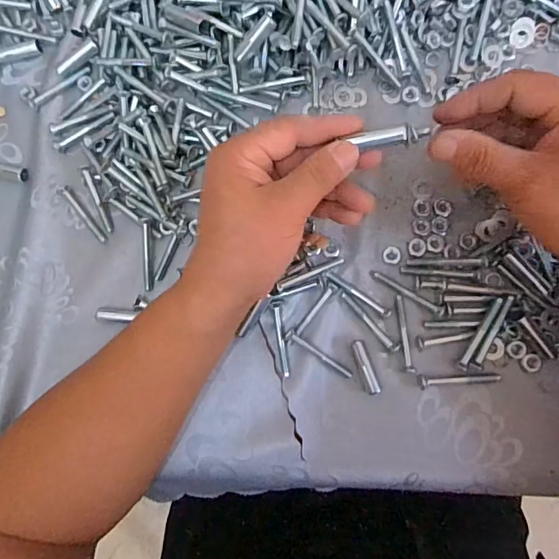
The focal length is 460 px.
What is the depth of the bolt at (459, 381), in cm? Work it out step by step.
Endpoints: (418, 382), (500, 379)
Real size ~ 5.9 cm
Size in pixels = sqrt((500 - 418)**2 + (382 - 379)**2) = 82 px
Depth = focal length * real size / size in pixels = 460 * 5.9 / 82 = 33.1 cm
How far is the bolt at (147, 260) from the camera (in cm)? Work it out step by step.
Endpoints: (146, 219), (149, 292)
Real size ~ 5.7 cm
Size in pixels = sqrt((149 - 146)**2 + (292 - 219)**2) = 73 px
Depth = focal length * real size / size in pixels = 460 * 5.7 / 73 = 35.9 cm
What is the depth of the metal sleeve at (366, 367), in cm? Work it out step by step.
Endpoints: (355, 340), (375, 394)
Real size ~ 4.2 cm
Size in pixels = sqrt((375 - 355)**2 + (394 - 340)**2) = 58 px
Depth = focal length * real size / size in pixels = 460 * 4.2 / 58 = 33.3 cm
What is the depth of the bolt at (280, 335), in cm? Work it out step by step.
Endpoints: (275, 303), (286, 378)
Real size ~ 5.6 cm
Size in pixels = sqrt((286 - 275)**2 + (378 - 303)**2) = 76 px
Depth = focal length * real size / size in pixels = 460 * 5.6 / 76 = 33.9 cm
